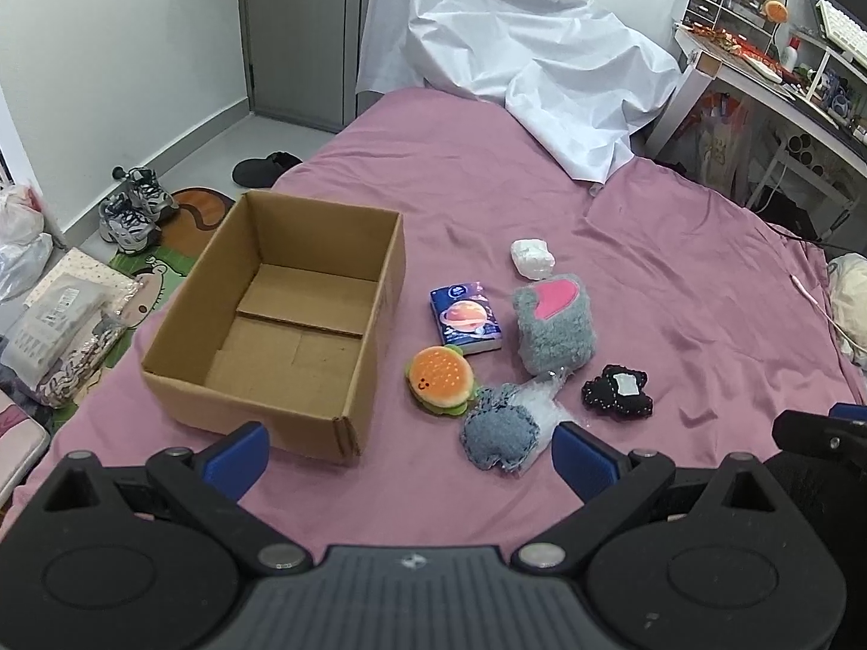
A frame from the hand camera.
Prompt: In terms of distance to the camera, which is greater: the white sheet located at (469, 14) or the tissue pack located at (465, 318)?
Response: The white sheet

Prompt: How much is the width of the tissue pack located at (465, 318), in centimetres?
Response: 5.1 cm

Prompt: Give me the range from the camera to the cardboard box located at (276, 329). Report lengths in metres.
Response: 0.397 m

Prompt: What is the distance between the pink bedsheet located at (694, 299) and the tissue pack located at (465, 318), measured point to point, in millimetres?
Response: 288 mm

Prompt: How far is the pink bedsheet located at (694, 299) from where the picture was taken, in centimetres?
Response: 44.5 cm

